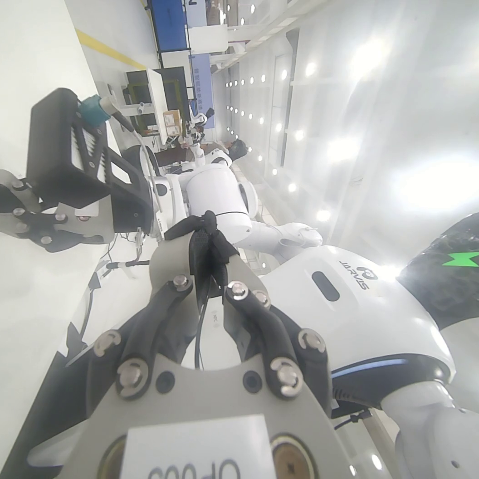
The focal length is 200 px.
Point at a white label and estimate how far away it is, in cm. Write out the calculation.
Position in the image: (232, 448)
Endpoints: (125, 446), (270, 446)
Apparent size = 270 - 125 = 145 px
True size: about 3.4 cm
Distance from the camera = focal length * true size / apparent size = 200 * 3.4 / 145 = 4.7 cm
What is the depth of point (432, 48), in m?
2.863
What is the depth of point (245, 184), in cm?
27.7
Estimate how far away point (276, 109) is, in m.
5.811
